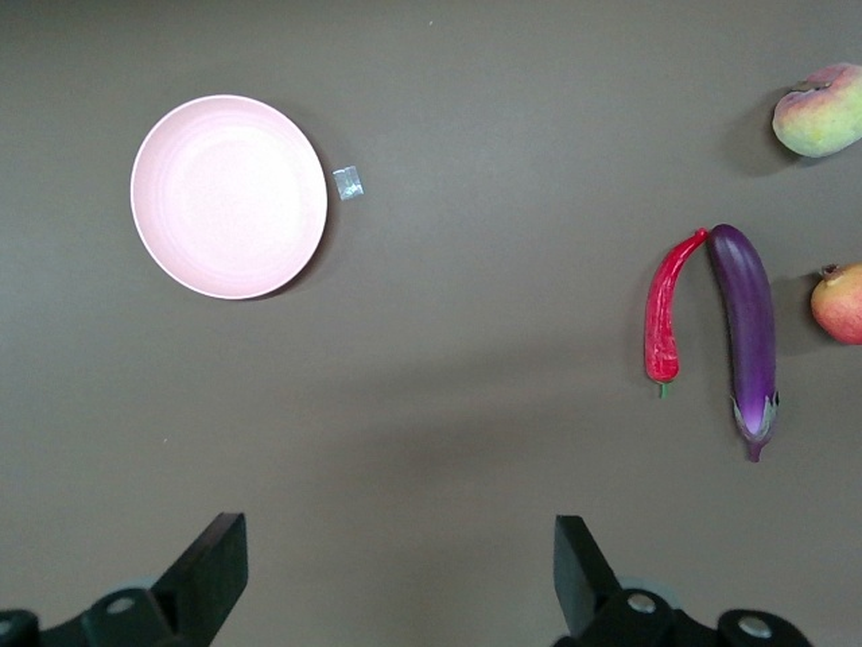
Which way must the camera pan, right or left, for the eggplant to arrive at the middle of the frame?
=> Right
Compared with the spot now at the image centre, does the pink plate at (229, 185) slip out of the picture later or earlier when the camera turns left?
=> Later
Is the horizontal gap from the eggplant to the left edge bigger than half the image width?
=> Yes
